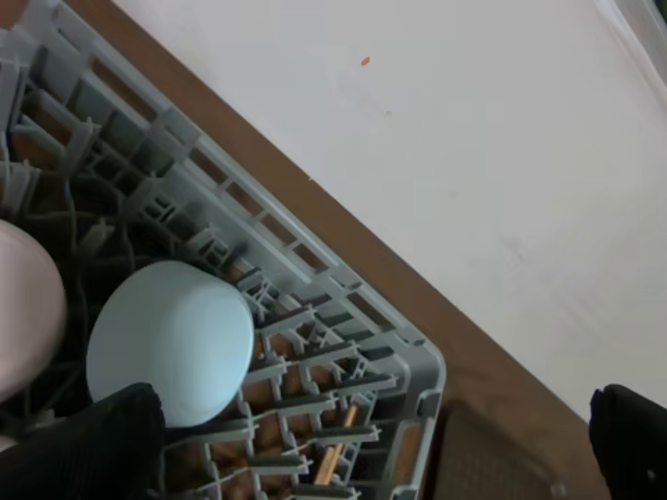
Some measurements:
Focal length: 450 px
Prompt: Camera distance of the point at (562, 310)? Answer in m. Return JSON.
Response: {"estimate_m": 0.611}

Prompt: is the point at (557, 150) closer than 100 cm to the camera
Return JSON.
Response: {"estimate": true}

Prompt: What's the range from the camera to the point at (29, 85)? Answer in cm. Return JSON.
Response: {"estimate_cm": 38.3}

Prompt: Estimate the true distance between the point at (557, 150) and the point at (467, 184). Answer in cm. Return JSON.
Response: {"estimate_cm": 10.3}

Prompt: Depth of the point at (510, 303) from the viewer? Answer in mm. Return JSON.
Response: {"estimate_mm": 633}

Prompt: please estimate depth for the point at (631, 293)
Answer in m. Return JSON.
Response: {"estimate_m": 0.545}

